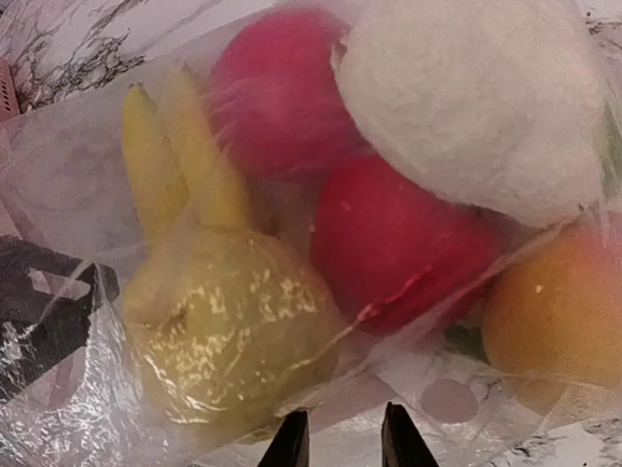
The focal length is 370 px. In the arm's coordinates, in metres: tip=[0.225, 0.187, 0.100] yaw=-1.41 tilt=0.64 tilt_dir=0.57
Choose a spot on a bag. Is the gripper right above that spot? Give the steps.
Bag: at (405, 244)
Going straight down, the gripper lands at: (389, 361)
Gap right in the image: about 0.013 m
Gap up in the image: about 0.051 m
Image right, in the arm's axes = (cos(yaw), sin(yaw)) = (cos(-1.41), sin(-1.41)) = (0.160, -0.987)
Image up, in the arm's axes = (-sin(yaw), cos(yaw)) = (0.987, 0.160)
Move = gap right * image right + gap up * image up = 0.013 * (0.160, -0.987) + 0.051 * (0.987, 0.160) = (0.052, -0.005) m
Target = tip + move = (0.225, 0.187) + (0.052, -0.005) = (0.277, 0.182) m
Distance to move = sqrt(0.052^2 + (-0.005)^2) = 0.052 m
Lined up (within 0.02 m)? 0.052 >= 0.02, so no
